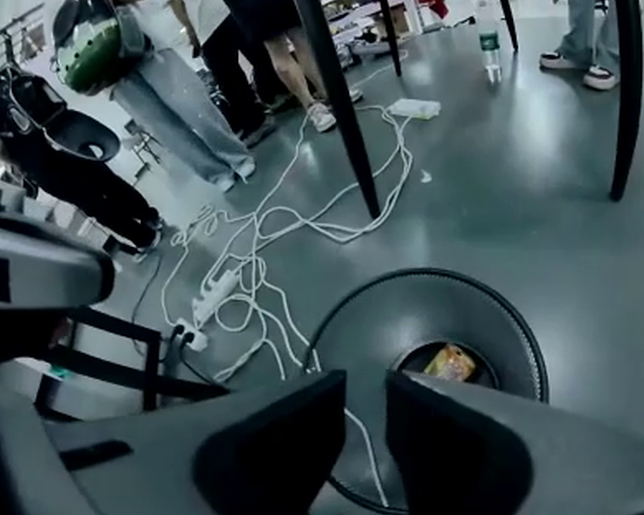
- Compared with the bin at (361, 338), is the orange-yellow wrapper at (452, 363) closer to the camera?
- Yes
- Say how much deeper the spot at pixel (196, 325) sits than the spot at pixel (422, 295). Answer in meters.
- 0.335 meters
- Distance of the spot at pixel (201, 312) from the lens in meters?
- 0.880 meters
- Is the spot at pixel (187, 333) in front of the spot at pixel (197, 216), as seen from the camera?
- Yes
